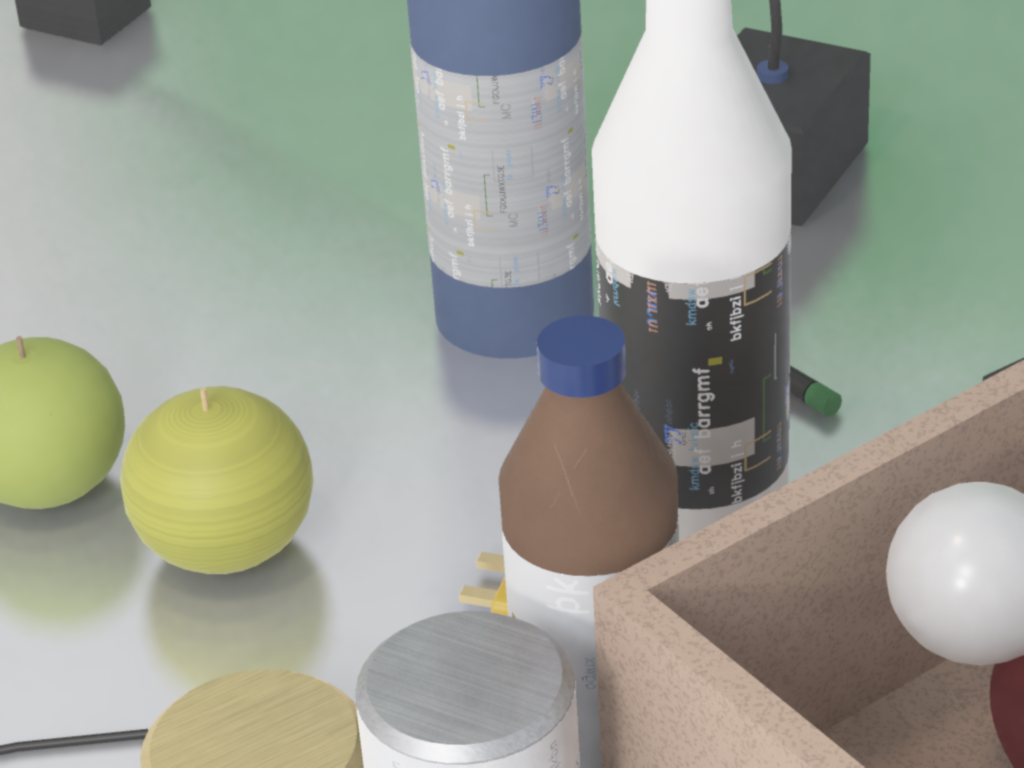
Input: Need depth of pixel 692,435 from the camera. Give it in cm.
Output: 101.9
Input: Is it pixel 647,708 or pixel 258,631 that's closer to the camera?
Output: pixel 647,708
Input: Any idea how far pixel 946,329 is from pixel 757,367 (cm)?
Output: 22.0
